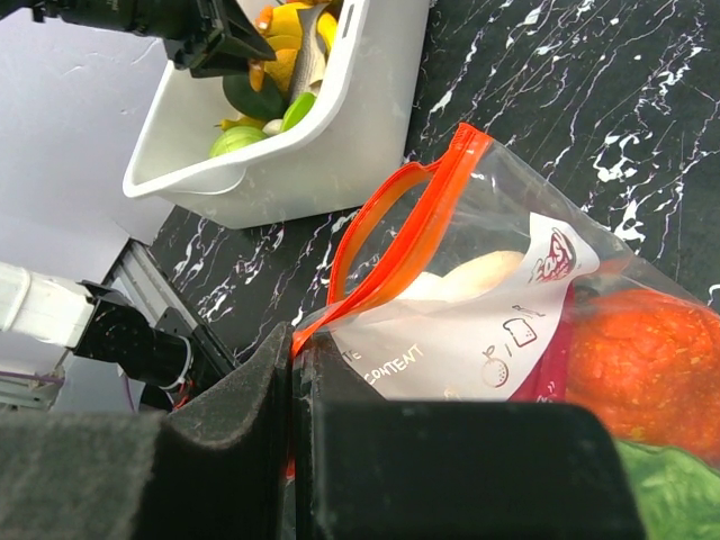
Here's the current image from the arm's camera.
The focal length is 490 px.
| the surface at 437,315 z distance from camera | 0.153 m |
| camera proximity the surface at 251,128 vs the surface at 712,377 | the surface at 712,377 |
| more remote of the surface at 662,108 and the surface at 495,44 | the surface at 495,44 |
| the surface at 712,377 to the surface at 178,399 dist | 0.500 m |
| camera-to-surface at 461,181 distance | 0.164 m |
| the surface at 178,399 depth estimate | 0.545 m |
